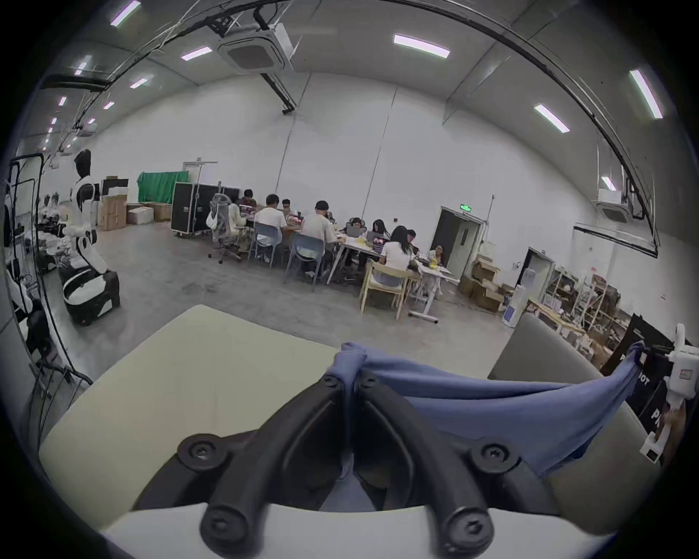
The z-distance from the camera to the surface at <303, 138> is 4.82 m.
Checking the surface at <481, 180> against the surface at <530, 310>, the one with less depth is the surface at <530, 310>.
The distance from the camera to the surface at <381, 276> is 2.69 m.
